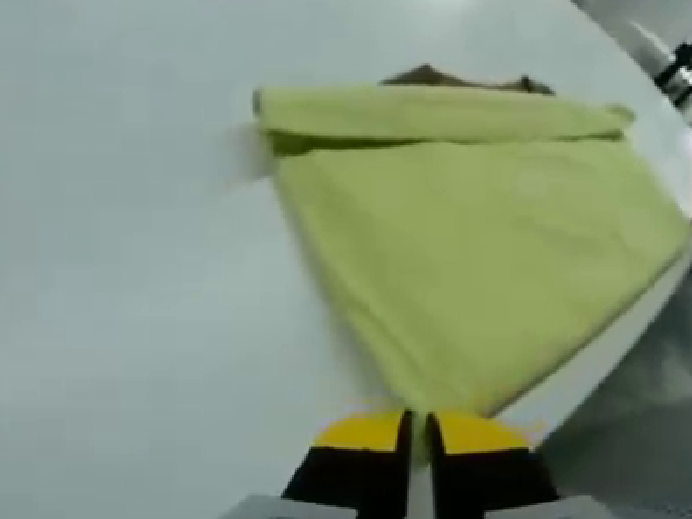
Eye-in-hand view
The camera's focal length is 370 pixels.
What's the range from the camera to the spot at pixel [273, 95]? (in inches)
6.7 inches

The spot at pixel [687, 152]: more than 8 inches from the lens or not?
yes

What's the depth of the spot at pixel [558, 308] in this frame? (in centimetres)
16.6 centimetres

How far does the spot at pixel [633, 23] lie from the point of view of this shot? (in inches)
57.2 inches

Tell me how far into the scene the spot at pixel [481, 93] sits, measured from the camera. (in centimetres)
22.9 centimetres

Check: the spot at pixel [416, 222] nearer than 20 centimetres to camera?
yes

